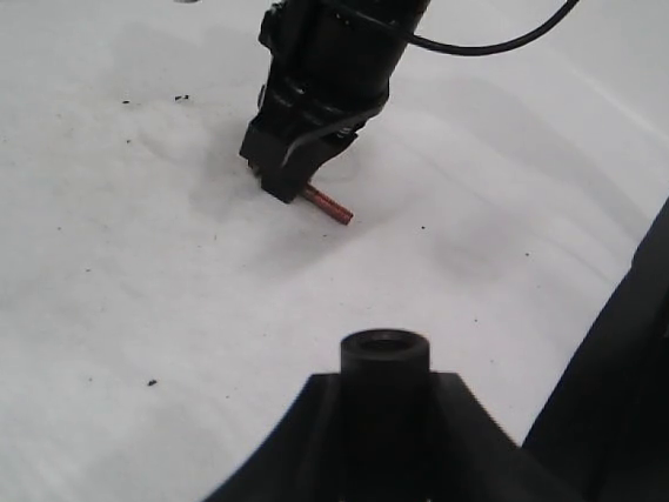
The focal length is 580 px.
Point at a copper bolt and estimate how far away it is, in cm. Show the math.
Position in the image: (338, 212)
Opposite edges: (303, 189), (349, 220)
Apparent size = √((349 − 303)² + (220 − 189)²) = 55 px
True size ≈ 3.4 cm
Depth = focal length × true size ÷ apparent size = 580 × 3.4 ÷ 55 = 35.9 cm
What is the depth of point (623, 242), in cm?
50.2
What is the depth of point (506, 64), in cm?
69.1
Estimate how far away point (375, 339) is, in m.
0.12
